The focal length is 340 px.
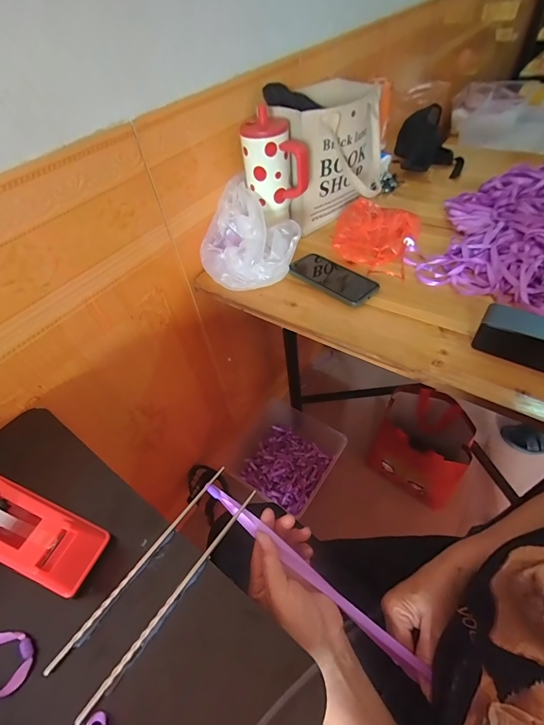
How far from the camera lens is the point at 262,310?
61.6 cm

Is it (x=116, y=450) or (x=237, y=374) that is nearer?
(x=116, y=450)

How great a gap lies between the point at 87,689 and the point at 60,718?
3.5 cm

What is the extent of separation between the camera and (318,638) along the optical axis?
31.8cm

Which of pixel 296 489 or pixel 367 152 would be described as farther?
pixel 296 489

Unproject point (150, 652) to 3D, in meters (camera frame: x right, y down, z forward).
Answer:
(-0.105, 0.251, 0.297)

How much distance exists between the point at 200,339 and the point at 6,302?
1.310ft

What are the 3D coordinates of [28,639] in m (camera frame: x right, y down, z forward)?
(-0.219, 0.250, 0.310)

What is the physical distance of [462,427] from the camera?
3.333 ft

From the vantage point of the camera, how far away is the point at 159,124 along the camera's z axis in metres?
0.534

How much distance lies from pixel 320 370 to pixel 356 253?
2.624ft

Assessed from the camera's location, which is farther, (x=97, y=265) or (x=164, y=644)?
(x=97, y=265)

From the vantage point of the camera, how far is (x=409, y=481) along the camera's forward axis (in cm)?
101.4

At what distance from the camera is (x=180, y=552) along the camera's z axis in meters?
0.348

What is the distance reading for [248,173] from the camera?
2.143 ft

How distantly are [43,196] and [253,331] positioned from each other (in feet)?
1.982

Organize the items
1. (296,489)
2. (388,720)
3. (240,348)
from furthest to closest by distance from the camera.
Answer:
1. (296,489)
2. (240,348)
3. (388,720)

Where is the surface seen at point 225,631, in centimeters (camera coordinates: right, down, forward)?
(-4.2, 24.2, 30.8)

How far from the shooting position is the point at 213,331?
2.738 feet

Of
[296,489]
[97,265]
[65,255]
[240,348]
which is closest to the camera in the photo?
[65,255]

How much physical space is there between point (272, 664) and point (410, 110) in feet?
7.307

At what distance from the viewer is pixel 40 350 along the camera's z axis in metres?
0.510

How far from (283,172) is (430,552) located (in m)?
0.687
